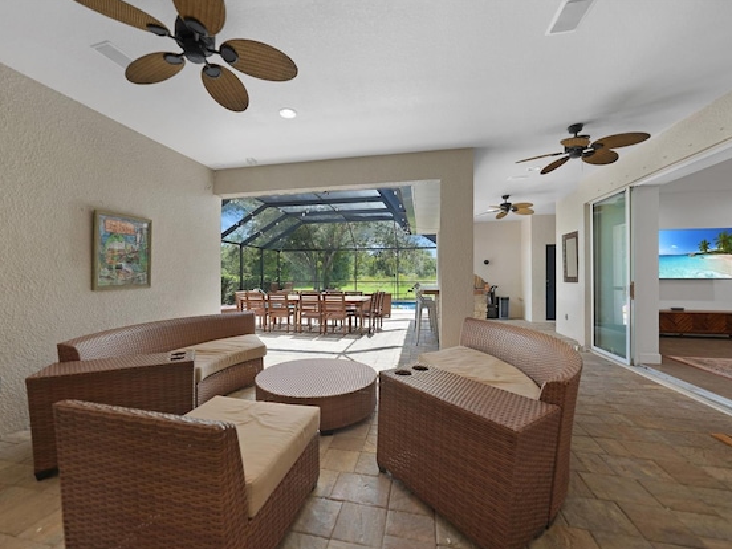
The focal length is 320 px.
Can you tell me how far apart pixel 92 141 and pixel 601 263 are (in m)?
6.65

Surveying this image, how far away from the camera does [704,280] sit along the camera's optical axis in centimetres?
602

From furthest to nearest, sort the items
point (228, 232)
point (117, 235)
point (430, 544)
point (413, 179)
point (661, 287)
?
point (228, 232)
point (661, 287)
point (413, 179)
point (117, 235)
point (430, 544)

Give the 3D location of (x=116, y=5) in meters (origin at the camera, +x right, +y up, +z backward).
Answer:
(-1.17, 1.25, -1.43)

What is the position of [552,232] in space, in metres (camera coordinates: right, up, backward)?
(4.71, 1.06, -8.24)

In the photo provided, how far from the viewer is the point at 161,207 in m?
3.71

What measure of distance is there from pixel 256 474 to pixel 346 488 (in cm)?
80

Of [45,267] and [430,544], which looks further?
[45,267]

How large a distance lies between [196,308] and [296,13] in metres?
3.70

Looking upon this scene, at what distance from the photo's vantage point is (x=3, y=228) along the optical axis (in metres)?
2.26

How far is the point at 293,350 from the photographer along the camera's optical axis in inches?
197

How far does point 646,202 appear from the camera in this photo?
4.24 metres

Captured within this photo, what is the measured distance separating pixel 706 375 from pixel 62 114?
715 centimetres

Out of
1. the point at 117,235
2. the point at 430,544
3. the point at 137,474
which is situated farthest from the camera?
the point at 117,235

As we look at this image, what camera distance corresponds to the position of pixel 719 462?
2.11 meters

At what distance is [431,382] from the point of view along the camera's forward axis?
1768mm

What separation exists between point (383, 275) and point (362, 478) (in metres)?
9.27

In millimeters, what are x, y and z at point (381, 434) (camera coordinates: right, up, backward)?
(87, -979, -1928)

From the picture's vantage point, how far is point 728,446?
2.31m

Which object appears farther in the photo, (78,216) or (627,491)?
(78,216)

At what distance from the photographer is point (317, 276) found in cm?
1091

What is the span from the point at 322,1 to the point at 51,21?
1728 millimetres

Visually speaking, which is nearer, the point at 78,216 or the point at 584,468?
the point at 584,468
